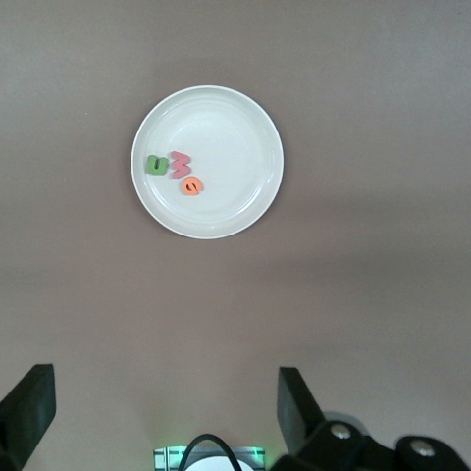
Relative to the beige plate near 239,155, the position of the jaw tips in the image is lower.
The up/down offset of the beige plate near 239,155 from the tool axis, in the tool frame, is 5.0 inches up.
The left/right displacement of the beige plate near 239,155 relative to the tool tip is 2.9 inches right.
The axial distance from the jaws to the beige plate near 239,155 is 14.2 inches.
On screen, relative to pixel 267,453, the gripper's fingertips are higher.
